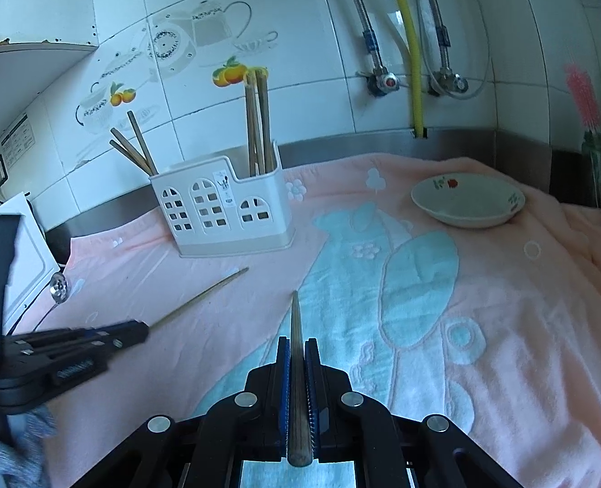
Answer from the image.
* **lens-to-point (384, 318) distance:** 234 mm
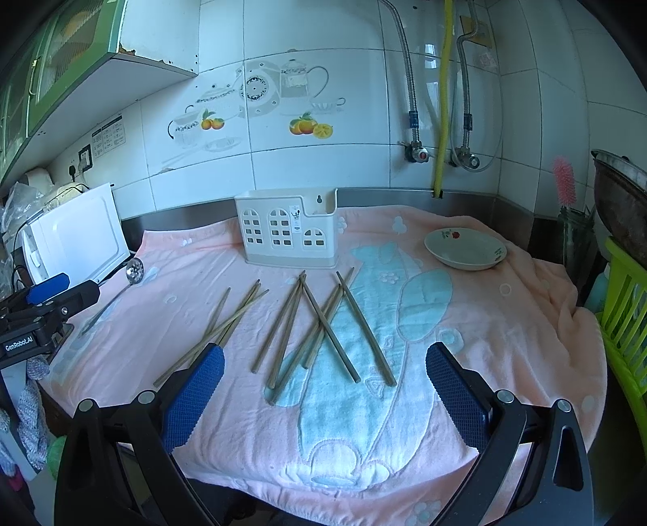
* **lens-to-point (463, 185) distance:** 545 mm
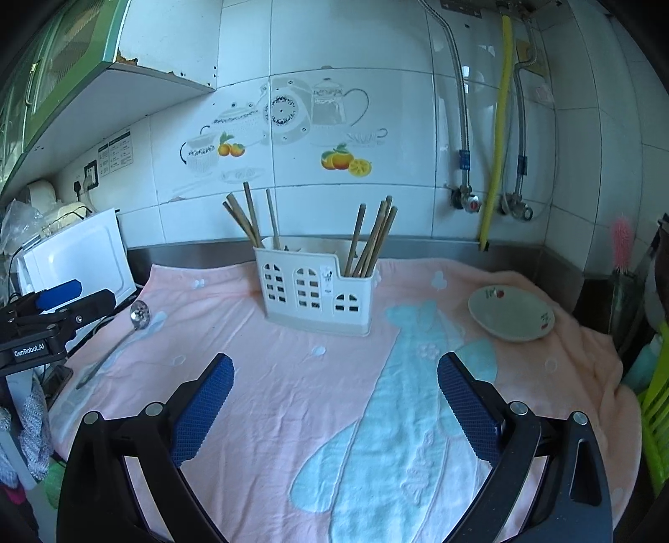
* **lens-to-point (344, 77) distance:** 383 mm
